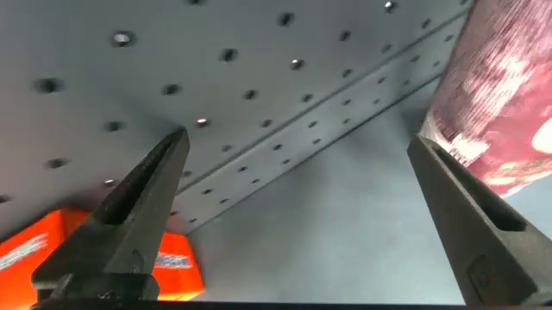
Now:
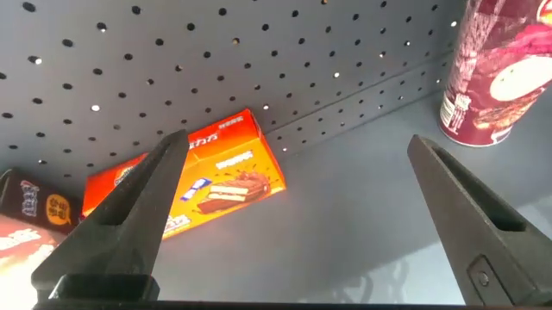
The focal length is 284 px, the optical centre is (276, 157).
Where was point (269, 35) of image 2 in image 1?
out of view
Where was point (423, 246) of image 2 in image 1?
out of view
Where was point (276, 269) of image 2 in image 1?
out of view
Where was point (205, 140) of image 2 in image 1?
out of view
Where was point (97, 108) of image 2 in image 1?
out of view
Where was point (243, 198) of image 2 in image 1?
out of view
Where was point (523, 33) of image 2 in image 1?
out of view
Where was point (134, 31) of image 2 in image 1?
out of view
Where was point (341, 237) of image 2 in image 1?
out of view
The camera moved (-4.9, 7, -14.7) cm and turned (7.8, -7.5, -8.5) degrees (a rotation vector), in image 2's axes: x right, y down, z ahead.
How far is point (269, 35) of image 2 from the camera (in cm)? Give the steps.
Match in image 1: out of view, so can't triangulate
Estimated depth ≈ 22.5 cm
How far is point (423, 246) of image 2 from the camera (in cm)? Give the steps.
Match in image 1: out of view, so can't triangulate
Estimated depth ≈ 25.7 cm
